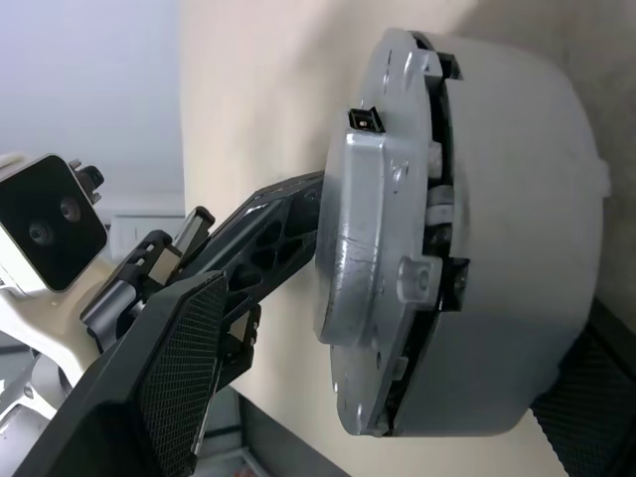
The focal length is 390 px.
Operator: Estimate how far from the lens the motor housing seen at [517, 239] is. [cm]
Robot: roughly 6.0 cm
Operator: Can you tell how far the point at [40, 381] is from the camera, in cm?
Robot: roughly 14.9 cm
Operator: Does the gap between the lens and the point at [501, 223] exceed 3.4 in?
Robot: no
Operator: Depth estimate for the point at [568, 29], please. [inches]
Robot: roughly 3.2 in
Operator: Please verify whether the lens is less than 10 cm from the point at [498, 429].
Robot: yes
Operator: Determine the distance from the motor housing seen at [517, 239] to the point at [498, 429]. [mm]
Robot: roughly 43 mm
